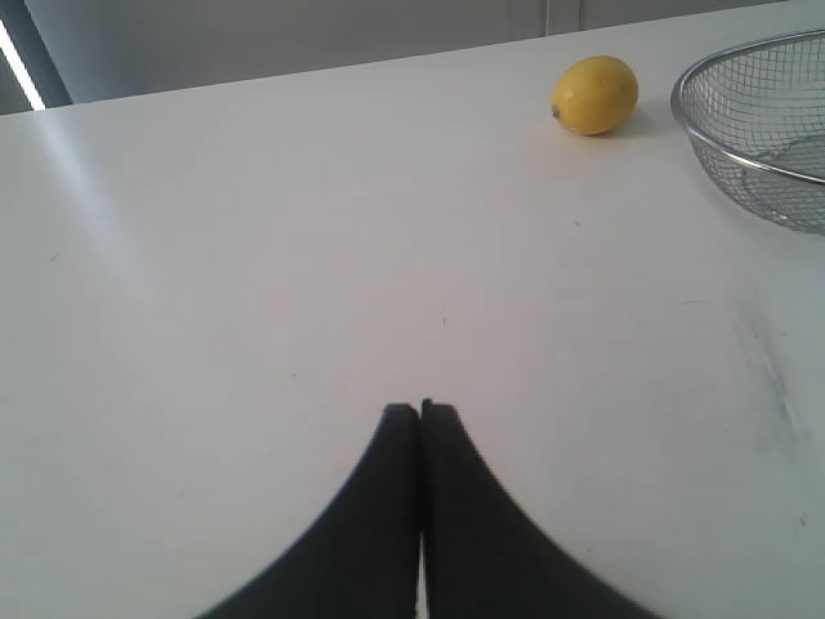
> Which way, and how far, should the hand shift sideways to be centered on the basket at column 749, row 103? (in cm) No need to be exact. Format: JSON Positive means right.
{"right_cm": 23}
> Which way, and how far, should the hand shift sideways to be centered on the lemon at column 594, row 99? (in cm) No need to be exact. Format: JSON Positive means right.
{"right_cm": 13}
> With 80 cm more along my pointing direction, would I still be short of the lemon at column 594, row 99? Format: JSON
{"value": false}
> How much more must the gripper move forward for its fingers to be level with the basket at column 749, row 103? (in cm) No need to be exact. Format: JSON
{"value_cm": 35}
